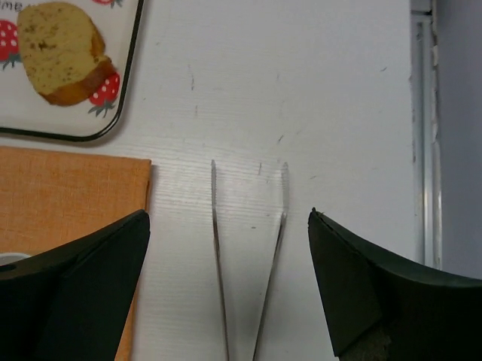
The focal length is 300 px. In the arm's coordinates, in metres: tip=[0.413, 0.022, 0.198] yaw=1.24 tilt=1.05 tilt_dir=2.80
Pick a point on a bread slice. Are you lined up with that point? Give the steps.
Bread slice: at (61, 43)
Where the gripper would land, going straight down: (231, 226)
Error right in the picture ≈ -0.197 m
Error up in the picture ≈ 0.205 m
Picture right, in the arm's axes = (cos(yaw), sin(yaw)) = (cos(1.24), sin(1.24)) = (0.325, 0.946)
Picture up, in the arm's axes = (-sin(yaw), cos(yaw)) = (-0.946, 0.325)
Move = error right × picture right + error up × picture up = -0.197 × (0.325, 0.946) + 0.205 × (-0.946, 0.325) = (-0.258, -0.120) m
Target = tip + move = (0.413, 0.022) + (-0.258, -0.120) = (0.155, -0.098) m
Length of the move = √((-0.258)² + (-0.120)²) = 0.285 m
Lined up (within 0.02 m)? 0.285 ≥ 0.02, so no
